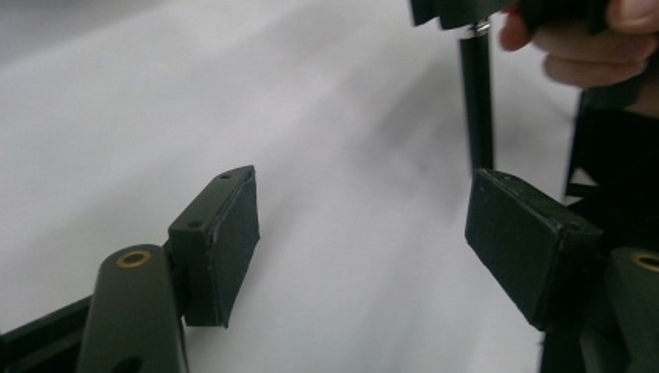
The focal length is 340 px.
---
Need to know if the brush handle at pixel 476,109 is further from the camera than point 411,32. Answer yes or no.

no

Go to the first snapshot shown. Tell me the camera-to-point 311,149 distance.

17.4 centimeters

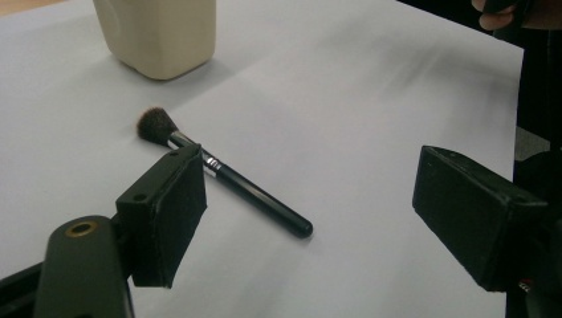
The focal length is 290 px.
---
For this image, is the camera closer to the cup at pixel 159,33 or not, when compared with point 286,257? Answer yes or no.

no

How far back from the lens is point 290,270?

17.2 centimeters

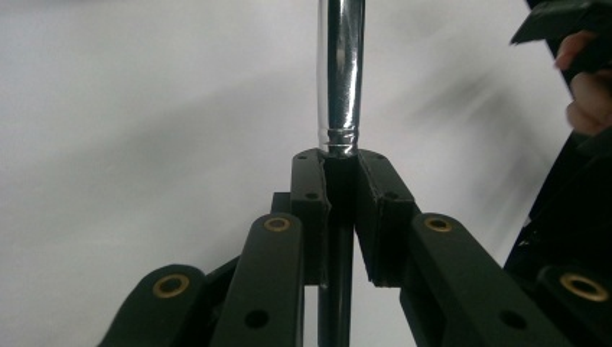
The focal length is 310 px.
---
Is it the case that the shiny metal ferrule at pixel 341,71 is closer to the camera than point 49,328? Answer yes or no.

yes

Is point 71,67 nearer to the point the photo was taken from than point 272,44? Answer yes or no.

yes

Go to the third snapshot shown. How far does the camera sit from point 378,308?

18.2 centimeters

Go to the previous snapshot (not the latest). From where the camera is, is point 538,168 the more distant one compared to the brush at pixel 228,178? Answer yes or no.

yes

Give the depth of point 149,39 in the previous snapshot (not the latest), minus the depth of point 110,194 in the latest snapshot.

10.6 centimeters

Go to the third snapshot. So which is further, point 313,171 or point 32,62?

point 32,62

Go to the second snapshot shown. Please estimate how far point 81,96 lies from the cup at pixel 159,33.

8.5 centimeters

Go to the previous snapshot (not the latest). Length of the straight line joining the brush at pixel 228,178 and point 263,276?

6.7 centimeters

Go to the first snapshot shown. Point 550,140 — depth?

27.8 centimeters

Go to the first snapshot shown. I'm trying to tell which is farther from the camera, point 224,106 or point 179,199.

point 224,106

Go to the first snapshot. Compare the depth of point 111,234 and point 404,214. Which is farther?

point 404,214

